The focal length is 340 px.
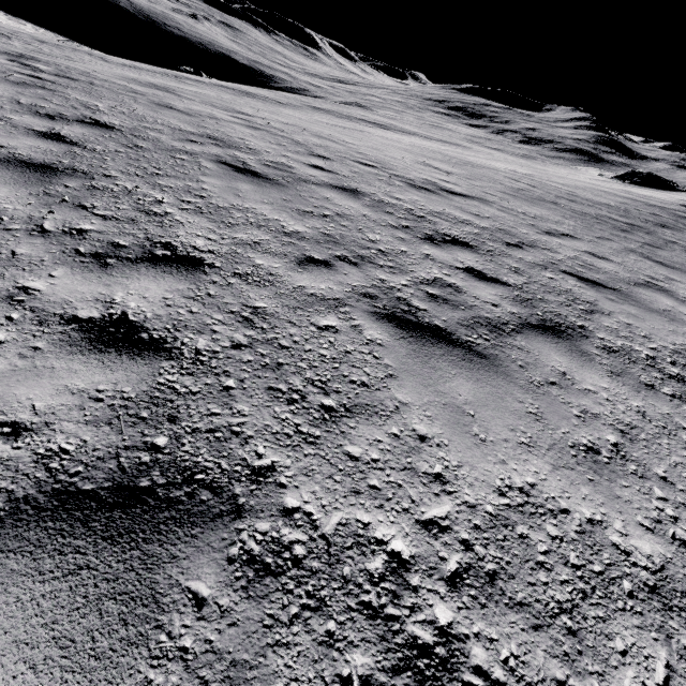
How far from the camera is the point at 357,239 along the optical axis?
14.5 ft

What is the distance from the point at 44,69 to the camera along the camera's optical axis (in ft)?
25.3

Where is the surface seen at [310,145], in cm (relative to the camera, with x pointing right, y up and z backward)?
(-79, 480, -833)

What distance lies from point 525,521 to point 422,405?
87 centimetres

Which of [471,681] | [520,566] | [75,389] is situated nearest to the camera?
[471,681]

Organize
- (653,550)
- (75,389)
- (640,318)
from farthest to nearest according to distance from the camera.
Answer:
(640,318)
(653,550)
(75,389)

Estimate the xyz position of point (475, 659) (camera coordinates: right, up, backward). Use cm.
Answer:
(53, -127, -138)

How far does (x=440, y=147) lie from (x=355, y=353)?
4351cm

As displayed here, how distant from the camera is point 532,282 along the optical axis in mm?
4832

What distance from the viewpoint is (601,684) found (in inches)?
56.0

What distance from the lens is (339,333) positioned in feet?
9.16

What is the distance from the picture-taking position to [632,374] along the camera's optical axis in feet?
11.6

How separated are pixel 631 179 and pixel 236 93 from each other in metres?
59.5

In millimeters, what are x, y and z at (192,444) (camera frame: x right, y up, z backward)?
(-776, -522, -1768)

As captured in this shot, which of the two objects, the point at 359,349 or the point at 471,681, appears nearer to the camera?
the point at 471,681

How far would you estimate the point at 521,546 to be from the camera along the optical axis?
5.89 feet

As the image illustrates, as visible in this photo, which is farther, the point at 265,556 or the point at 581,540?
the point at 581,540

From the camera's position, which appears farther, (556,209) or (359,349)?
(556,209)

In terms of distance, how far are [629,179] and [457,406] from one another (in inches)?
2869

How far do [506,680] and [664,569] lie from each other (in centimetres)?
126

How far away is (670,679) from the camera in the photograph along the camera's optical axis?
150 centimetres

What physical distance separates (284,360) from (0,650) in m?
1.70

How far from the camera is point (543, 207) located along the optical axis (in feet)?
32.1
